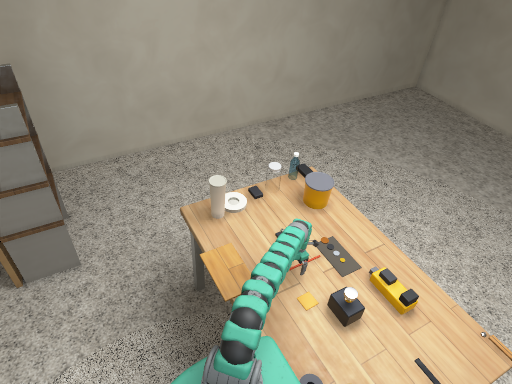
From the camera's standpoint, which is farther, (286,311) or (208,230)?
(208,230)

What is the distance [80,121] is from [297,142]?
2.206 meters

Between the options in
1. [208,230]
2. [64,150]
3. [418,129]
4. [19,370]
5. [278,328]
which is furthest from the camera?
[418,129]

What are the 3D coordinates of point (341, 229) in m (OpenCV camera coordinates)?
(0.482, 0.211, 2.078)

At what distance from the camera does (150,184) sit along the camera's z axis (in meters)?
3.442

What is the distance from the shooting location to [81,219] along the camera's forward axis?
305.7cm

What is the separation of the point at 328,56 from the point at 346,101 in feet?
2.678

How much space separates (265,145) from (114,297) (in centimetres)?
223.4

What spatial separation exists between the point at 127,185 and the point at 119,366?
1.683 metres

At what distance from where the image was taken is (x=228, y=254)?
1.877 meters

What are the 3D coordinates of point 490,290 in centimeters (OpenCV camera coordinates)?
(177.0, 74.3, 278.2)

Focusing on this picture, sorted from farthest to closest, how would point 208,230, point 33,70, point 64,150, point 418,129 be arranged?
point 418,129 → point 64,150 → point 33,70 → point 208,230

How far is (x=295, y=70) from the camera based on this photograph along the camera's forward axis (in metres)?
4.188

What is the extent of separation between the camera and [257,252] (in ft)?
6.281

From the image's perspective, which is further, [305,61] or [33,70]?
[305,61]

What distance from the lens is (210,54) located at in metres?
3.557

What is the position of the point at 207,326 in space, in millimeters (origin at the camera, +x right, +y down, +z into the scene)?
(-318, 883, 2420)

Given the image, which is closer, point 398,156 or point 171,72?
point 171,72

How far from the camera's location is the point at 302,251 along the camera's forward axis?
1.720 m

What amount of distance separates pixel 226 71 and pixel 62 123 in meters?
1.620

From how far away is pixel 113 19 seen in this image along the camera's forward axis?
9.711 ft

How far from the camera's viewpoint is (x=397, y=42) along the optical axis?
473.0cm

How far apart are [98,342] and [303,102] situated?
3424 mm
